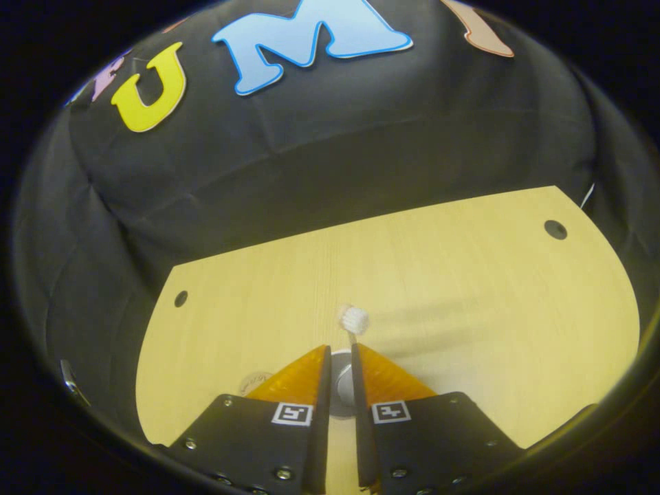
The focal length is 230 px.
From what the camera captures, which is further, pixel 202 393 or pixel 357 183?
pixel 357 183

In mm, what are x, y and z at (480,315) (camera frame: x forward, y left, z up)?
(226, -190, -92)

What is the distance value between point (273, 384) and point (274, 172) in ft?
1.430

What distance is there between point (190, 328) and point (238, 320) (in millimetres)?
138

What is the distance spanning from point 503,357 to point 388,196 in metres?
0.387

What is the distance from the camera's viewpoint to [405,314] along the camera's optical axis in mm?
271

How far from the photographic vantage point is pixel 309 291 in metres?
0.360

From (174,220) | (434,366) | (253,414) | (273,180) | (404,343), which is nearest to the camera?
(253,414)

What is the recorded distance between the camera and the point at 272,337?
0.992 feet

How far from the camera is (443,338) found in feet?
0.738

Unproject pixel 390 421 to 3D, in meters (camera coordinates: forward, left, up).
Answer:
(0.055, -0.022, -0.069)

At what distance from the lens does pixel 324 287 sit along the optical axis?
35.7 cm

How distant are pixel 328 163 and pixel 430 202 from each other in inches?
9.22

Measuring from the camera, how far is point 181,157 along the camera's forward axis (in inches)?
16.79

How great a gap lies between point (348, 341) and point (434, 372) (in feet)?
0.392

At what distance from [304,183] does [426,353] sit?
1.305 feet

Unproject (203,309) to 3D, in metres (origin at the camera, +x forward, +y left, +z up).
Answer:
(0.404, 0.265, -0.138)

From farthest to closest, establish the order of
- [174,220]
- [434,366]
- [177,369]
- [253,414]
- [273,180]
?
1. [174,220]
2. [273,180]
3. [177,369]
4. [434,366]
5. [253,414]

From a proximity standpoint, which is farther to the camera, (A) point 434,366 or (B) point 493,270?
(B) point 493,270

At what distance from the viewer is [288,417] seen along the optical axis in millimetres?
58

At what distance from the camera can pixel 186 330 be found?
0.370 m

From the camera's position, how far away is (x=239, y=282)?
1.413 ft
